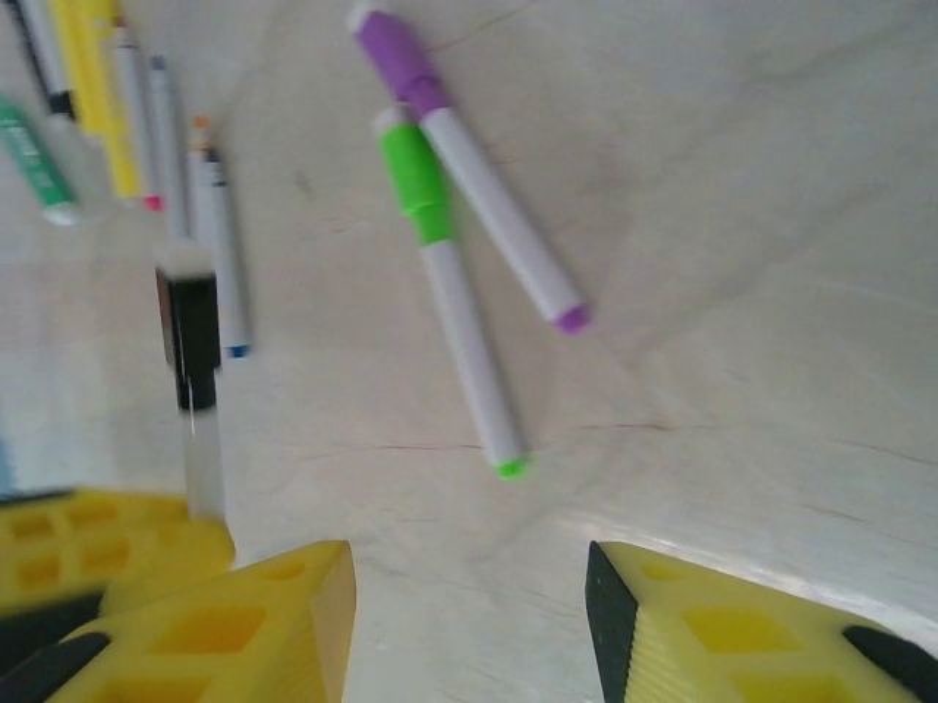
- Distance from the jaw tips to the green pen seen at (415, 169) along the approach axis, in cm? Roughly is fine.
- roughly 10cm
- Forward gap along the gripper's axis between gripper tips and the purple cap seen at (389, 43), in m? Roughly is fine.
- roughly 0.12m
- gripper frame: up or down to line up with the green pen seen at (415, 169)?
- up
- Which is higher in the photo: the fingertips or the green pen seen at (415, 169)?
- the green pen seen at (415, 169)
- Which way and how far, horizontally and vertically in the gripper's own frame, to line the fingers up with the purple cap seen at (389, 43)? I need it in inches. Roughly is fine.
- 1in left and 3in up
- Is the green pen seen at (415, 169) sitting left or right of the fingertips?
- left
